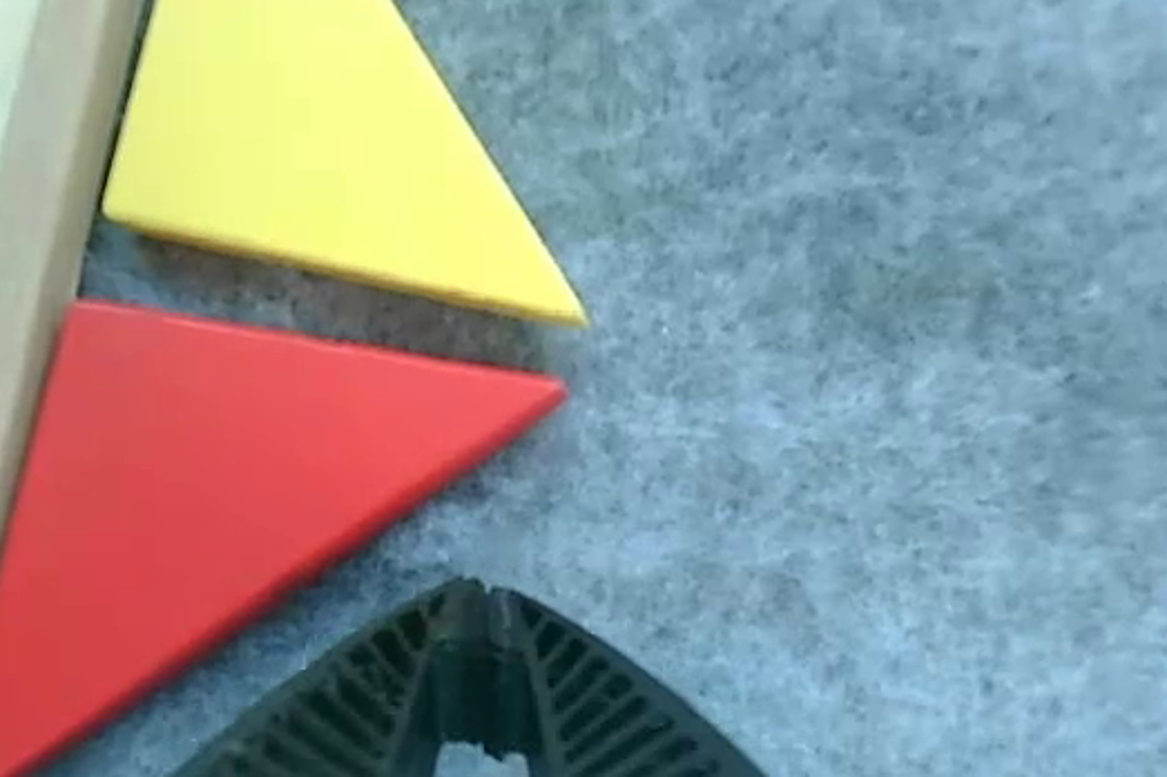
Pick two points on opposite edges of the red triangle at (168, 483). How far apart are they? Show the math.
Physical size ≈ 4.5 cm
Edges: (63, 330), (257, 611)
Size in pixels = sqrt((257 - 63)^2 + (611 - 330)^2) = 341 px
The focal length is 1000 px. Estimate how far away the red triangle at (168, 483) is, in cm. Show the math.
Depth = focal length * physical size / size in pixels = 1000 * 4.5 / 341 = 13.2 cm
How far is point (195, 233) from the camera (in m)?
0.135
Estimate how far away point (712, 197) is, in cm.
14.2
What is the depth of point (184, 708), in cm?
13.5
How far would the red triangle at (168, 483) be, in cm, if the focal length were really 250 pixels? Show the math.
Depth = focal length * physical size / size in pixels = 250 * 4.5 / 341 = 3.3 cm
